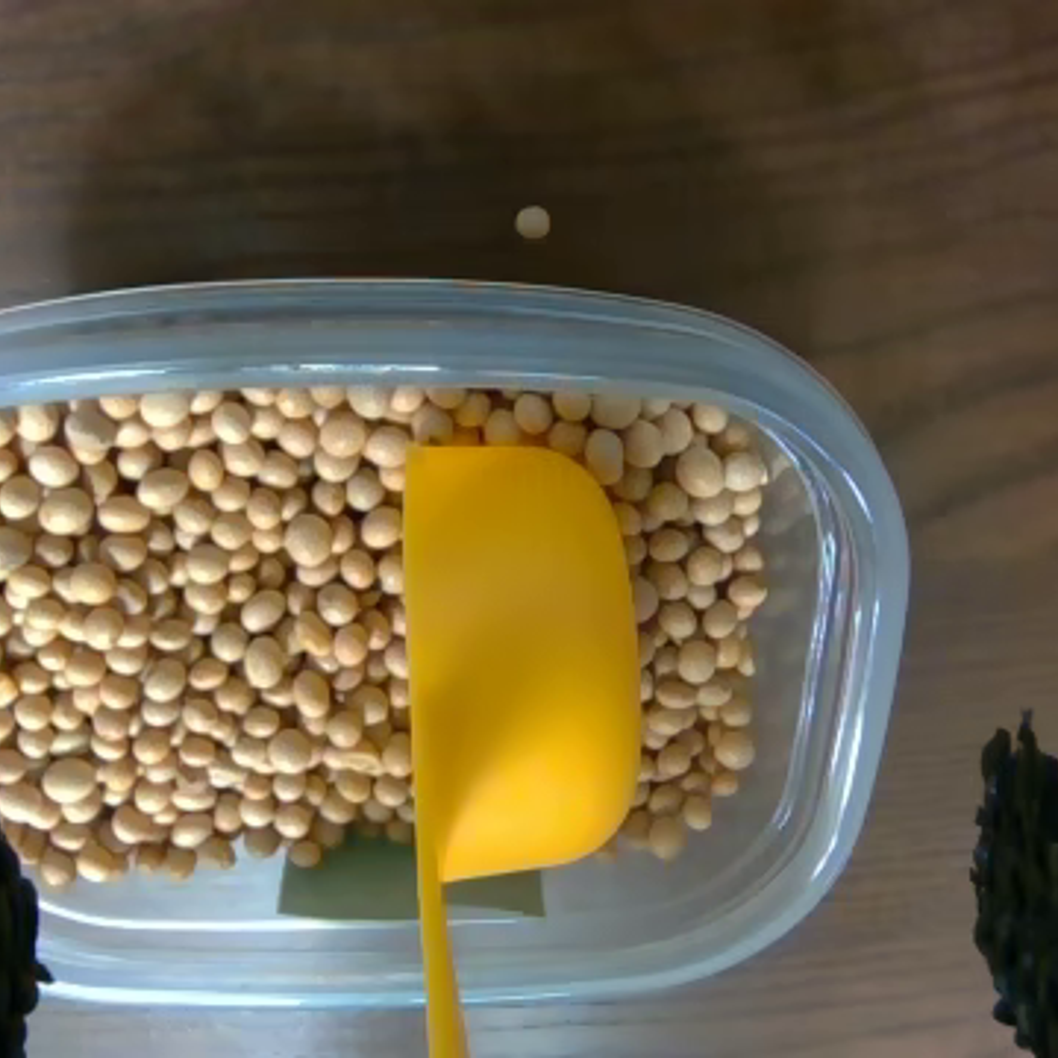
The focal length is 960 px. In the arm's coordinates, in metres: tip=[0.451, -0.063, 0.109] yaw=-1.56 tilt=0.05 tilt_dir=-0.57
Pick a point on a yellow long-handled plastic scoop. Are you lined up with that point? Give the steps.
Yellow long-handled plastic scoop: pixel (521, 648)
Going straight down, the gripper lands at: (460, 672)
Error right in the image ≈ 0.008 m
Error up in the image ≈ 0.003 m
Image right, in the arm's axes = (cos(yaw), sin(yaw)) = (cos(-1.56), sin(-1.56)) = (0.011, -1.000)
Image up, in the arm's axes = (-sin(yaw), cos(yaw)) = (1.000, 0.011)
Move = error right · image right + error up · image up = 0.008 · (0.011, -1.000) + 0.003 · (1.000, 0.011) = (0.003, -0.008) m
Target = tip + move = (0.451, -0.063) + (0.003, -0.008) = (0.454, -0.071) m
Distance to move = √(0.003² + (-0.008)²) = 0.009 m
Lined up (within 0.02 m)? 0.009 < 0.02, so yes
